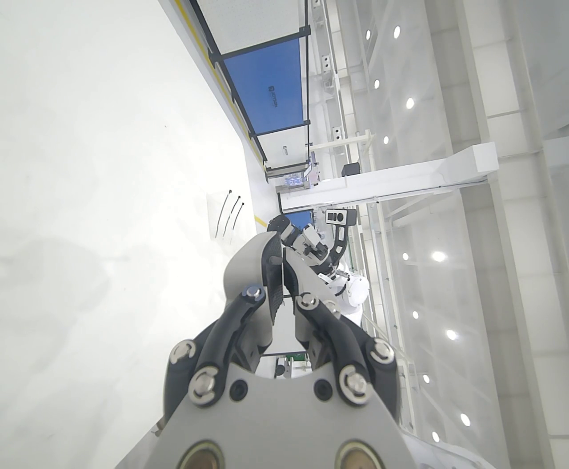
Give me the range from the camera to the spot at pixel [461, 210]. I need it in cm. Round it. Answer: 297 cm
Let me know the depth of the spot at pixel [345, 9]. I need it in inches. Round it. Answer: 147 in
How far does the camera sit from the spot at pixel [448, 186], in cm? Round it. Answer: 290 cm
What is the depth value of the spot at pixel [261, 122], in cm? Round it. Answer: 208 cm
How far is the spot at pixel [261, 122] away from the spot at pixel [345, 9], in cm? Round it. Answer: 378 cm
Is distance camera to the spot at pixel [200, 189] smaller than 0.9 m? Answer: yes
